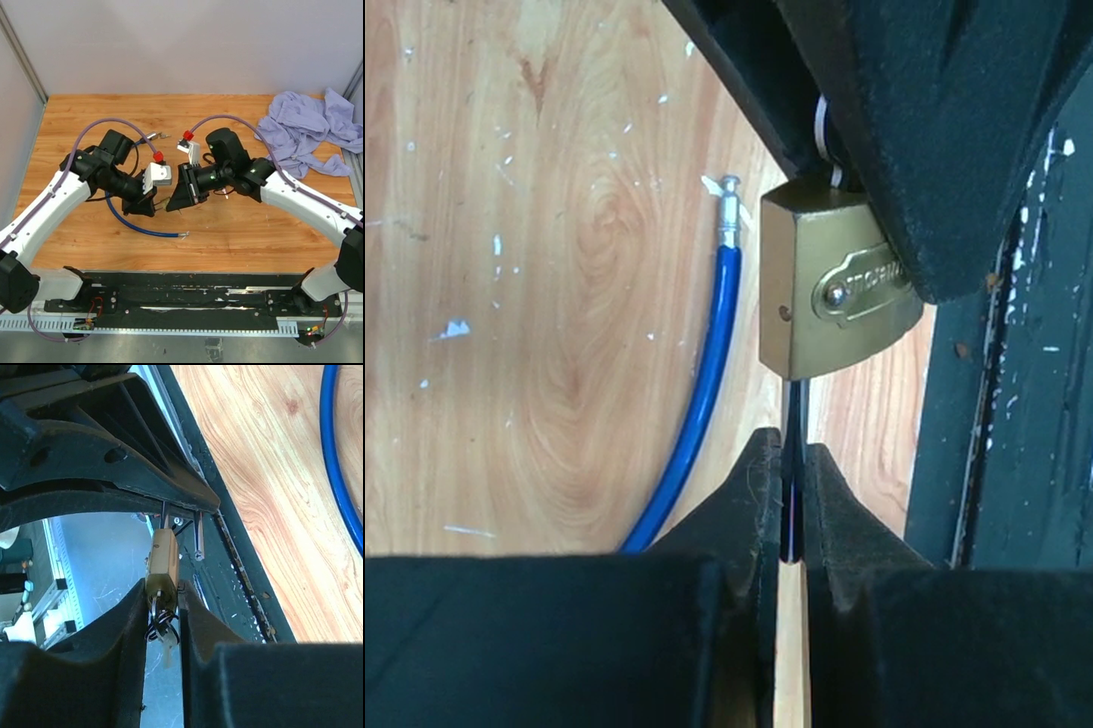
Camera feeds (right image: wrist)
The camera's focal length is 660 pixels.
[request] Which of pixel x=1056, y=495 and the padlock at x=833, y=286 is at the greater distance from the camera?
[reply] Pixel x=1056, y=495
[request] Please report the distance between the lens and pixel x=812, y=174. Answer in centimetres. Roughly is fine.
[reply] 9 cm
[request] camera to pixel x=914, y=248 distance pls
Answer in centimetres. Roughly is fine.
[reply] 8 cm
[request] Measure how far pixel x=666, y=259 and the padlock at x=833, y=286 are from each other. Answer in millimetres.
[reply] 234 mm
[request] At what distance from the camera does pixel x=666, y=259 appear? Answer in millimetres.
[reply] 312 mm
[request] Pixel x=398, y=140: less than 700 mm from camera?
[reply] Yes
